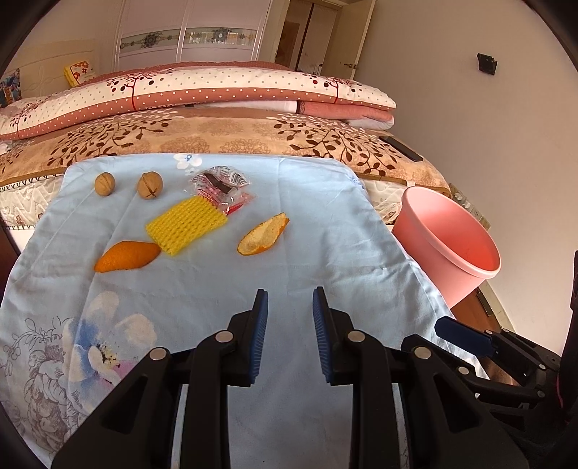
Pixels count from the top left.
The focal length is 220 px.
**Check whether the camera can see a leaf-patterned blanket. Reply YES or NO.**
YES.

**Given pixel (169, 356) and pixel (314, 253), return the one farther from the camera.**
Pixel (314, 253).

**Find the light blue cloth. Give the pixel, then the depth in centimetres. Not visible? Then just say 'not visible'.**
(224, 289), 18.2 cm

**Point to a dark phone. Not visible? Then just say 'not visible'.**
(401, 148)

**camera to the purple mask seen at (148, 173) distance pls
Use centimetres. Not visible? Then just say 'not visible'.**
not visible

